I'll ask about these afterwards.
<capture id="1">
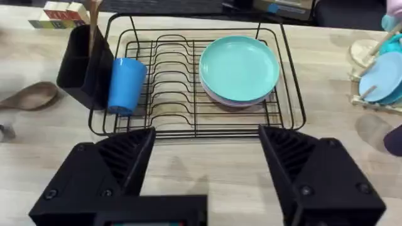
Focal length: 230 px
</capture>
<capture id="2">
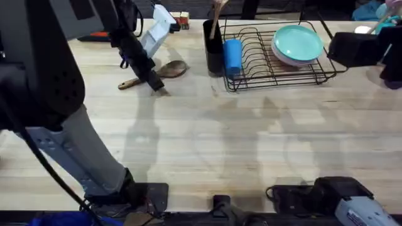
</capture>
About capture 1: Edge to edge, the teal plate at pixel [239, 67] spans 6.9 in.
